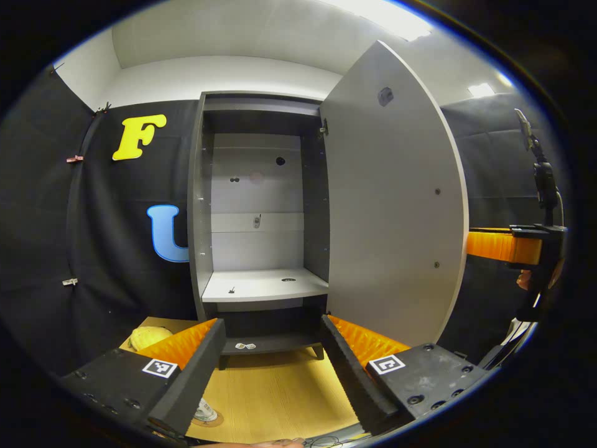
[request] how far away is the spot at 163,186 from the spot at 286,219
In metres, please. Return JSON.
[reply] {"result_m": 0.616}
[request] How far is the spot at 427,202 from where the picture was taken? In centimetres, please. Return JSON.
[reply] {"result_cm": 24.8}
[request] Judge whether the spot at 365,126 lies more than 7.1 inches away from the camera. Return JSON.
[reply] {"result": true}
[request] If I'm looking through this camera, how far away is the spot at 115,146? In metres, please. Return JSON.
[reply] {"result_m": 0.637}
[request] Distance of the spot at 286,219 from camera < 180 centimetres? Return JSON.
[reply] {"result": true}
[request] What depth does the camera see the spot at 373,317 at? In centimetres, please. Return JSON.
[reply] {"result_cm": 34.6}
